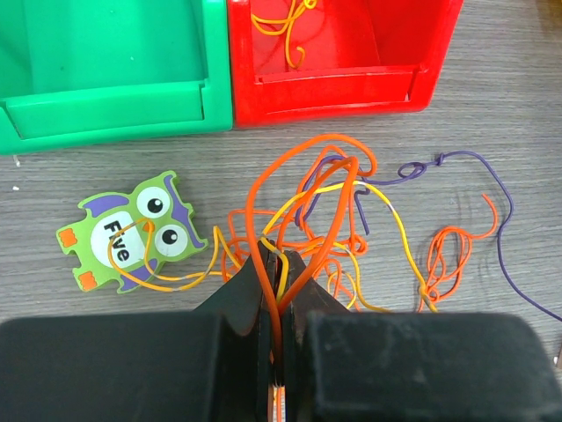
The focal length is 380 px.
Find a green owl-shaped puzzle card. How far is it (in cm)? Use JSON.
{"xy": [115, 209], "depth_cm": 20.3}
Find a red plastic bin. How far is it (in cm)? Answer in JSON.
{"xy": [374, 41], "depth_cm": 26.4}
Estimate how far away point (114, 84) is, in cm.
22.8
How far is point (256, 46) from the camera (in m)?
0.249
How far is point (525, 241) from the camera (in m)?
0.268
